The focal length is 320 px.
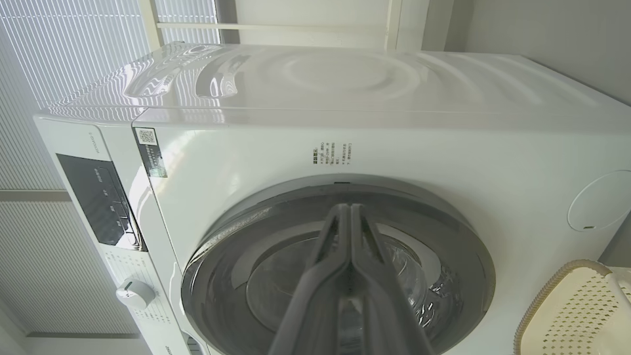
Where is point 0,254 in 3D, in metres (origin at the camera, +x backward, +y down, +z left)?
(-1.793, 0.416, 1.694)

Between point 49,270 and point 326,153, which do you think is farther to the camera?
point 49,270

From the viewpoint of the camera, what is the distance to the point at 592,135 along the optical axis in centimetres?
35.3

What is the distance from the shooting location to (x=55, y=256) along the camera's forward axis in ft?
5.886

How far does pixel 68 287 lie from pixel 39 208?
22.55 inches

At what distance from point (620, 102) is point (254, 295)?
0.647m

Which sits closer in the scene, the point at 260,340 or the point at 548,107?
the point at 548,107

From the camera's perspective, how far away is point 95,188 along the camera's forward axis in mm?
431

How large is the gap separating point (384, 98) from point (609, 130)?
27.9 cm

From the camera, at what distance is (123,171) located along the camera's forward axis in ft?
1.343

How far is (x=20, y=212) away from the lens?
64.31 inches

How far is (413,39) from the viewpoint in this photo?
110.1cm

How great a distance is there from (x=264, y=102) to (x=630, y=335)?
643 mm

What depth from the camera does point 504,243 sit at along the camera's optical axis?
1.480 ft

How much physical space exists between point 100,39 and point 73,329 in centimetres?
190.4

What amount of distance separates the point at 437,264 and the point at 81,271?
2063 mm

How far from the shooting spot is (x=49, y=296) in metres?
1.974

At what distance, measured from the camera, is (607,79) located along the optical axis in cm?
47.5

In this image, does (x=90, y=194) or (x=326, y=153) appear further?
(x=90, y=194)

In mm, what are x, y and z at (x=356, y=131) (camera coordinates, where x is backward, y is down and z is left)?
(-362, -52, -46)

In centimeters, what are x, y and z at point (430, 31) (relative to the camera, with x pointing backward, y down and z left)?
(-104.9, -49.9, -39.1)

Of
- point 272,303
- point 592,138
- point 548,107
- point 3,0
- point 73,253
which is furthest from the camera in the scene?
point 73,253

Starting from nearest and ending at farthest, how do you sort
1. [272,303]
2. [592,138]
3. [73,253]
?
[592,138] < [272,303] < [73,253]
